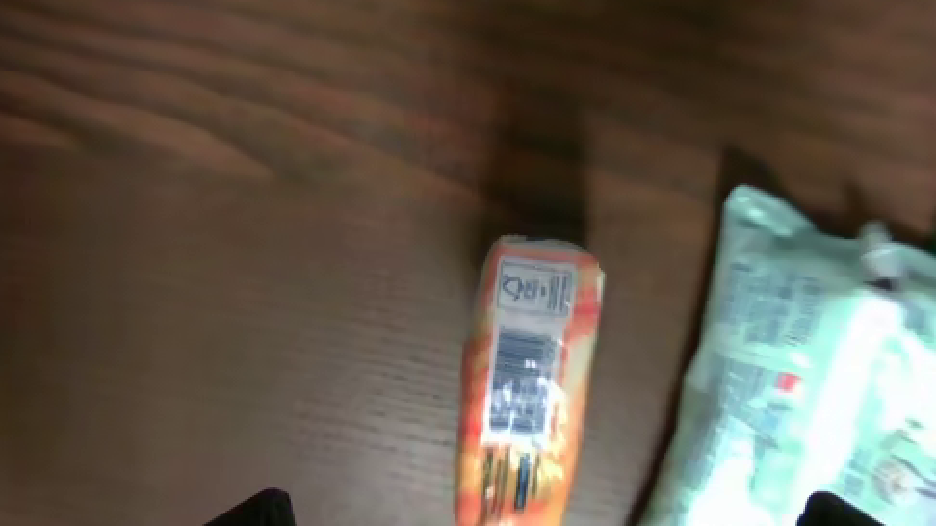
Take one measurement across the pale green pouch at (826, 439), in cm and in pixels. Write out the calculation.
Real size ≈ 7.4 cm
Edge pixels: (680, 393), (935, 474)
Size in the image = √((935 - 680)² + (474 - 393)²) = 268 px
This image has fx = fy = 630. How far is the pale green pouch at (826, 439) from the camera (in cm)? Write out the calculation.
Depth = focal length × real size / size in the image = 630 × 7.4 / 268 = 17.4 cm
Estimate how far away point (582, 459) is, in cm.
20.3
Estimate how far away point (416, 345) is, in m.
0.20
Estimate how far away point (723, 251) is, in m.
0.18
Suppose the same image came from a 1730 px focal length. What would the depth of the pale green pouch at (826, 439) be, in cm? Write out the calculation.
Depth = focal length × real size / size in the image = 1730 × 7.4 / 268 = 47.8 cm
